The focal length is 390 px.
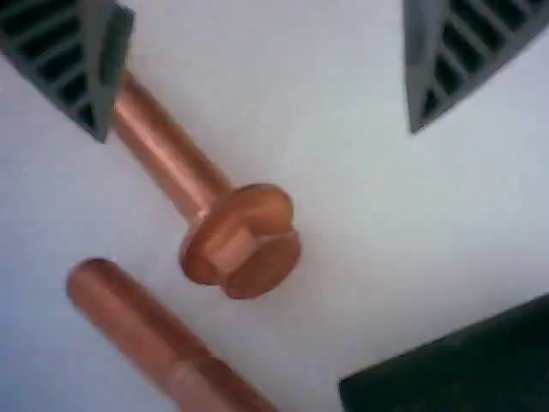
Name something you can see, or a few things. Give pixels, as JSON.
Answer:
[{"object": "bare sleeve", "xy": [146, 335]}, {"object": "bolt", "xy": [232, 232]}]

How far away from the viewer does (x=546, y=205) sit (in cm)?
19.8
